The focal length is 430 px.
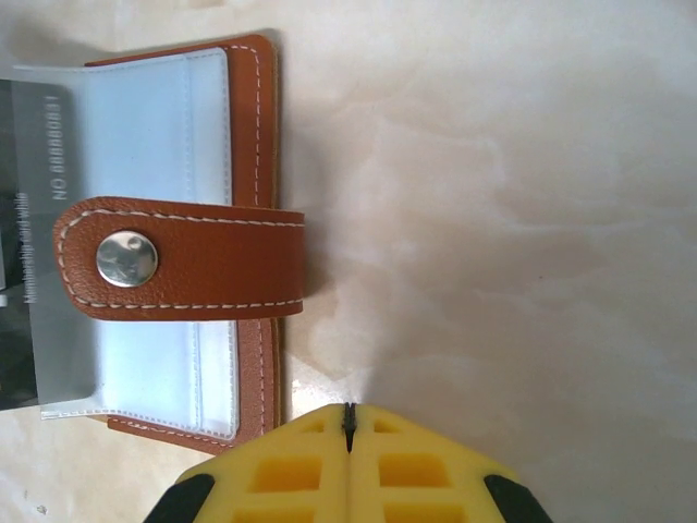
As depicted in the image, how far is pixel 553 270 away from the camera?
80 mm

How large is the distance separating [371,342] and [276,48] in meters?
0.07

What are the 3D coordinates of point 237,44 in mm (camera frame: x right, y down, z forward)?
(-26, -52, 99)

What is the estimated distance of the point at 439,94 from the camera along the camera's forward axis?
0.09m

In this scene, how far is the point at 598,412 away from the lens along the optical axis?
7.9 centimetres

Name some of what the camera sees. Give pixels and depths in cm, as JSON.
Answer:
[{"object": "strap", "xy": [180, 262], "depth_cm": 7.5}, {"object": "grey card", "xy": [27, 327], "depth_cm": 11.5}]

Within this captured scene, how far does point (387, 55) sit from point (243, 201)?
1.78 inches

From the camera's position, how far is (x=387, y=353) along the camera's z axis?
0.310ft

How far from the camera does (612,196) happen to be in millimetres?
75

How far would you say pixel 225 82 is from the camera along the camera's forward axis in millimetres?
100

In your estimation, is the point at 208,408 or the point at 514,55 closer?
the point at 514,55

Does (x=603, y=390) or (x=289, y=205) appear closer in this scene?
(x=603, y=390)

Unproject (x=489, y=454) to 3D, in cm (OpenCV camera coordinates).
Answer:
(2.9, 3.9, 8.8)

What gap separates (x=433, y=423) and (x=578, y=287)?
0.133 feet

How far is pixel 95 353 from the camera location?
0.12 metres

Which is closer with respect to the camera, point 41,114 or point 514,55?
point 514,55

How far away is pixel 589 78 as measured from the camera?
0.07 metres

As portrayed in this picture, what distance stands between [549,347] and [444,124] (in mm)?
48
